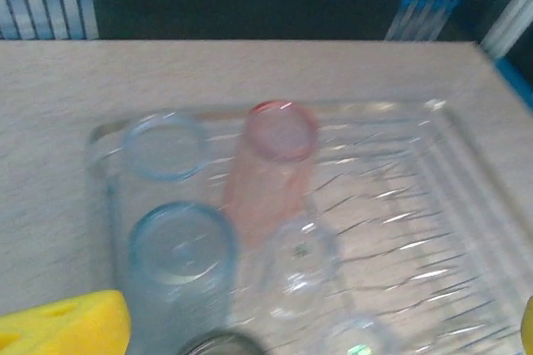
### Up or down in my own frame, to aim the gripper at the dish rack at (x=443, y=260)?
Down

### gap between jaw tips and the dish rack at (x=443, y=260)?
Approx. 43.6 cm

